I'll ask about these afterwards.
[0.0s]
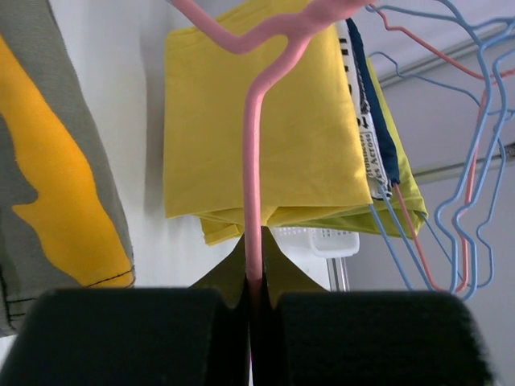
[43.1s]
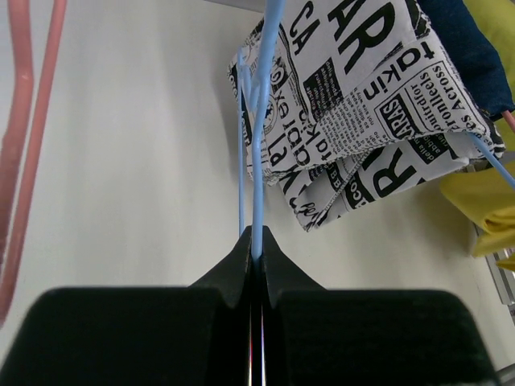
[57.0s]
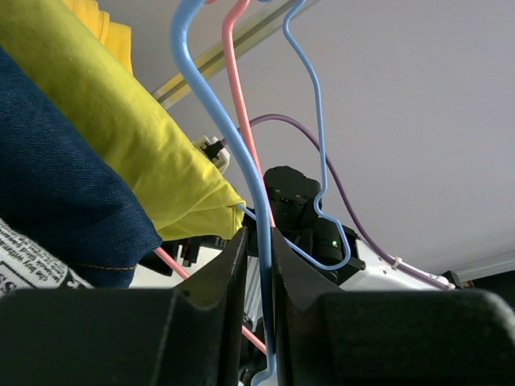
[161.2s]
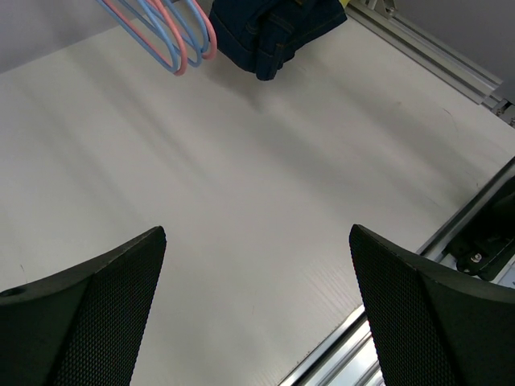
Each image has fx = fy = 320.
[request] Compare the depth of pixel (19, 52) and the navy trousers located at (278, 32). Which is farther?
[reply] pixel (19, 52)
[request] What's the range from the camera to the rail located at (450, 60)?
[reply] 60.6 cm
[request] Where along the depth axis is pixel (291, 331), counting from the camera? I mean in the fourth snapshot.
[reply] 39.8 cm
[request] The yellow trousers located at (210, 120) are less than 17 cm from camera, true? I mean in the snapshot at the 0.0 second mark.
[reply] nope
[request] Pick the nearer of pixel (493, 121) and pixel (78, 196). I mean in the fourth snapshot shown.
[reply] pixel (78, 196)
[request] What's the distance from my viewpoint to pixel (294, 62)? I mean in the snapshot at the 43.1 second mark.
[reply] 31.4 cm
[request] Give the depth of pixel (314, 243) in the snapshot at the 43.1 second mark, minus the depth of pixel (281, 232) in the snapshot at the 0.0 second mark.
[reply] -23.1 cm
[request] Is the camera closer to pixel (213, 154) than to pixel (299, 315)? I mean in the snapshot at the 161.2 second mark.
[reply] nope
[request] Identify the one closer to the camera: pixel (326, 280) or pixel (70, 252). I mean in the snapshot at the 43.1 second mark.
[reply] pixel (70, 252)
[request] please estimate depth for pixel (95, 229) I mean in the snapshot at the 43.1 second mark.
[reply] 35.6 cm
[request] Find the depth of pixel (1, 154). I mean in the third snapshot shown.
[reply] 15.2 cm
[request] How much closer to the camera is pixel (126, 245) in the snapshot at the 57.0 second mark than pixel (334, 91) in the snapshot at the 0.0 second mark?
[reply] 14.7 cm
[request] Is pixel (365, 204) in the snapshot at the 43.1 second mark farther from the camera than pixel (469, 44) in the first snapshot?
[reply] nope
